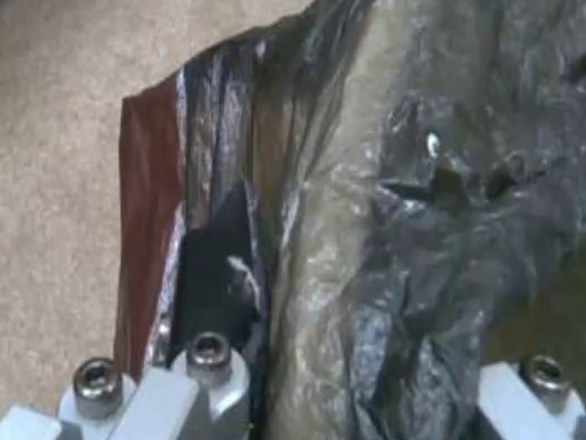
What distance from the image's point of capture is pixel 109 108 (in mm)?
462

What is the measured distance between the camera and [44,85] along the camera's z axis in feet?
1.47

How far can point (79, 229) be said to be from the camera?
0.41 meters

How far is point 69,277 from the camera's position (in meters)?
0.39

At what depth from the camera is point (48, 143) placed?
0.43m

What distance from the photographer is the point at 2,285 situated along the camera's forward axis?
373mm

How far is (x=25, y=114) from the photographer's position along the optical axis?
1.417 ft

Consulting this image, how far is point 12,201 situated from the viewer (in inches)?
15.75

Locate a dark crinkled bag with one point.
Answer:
(438, 104)
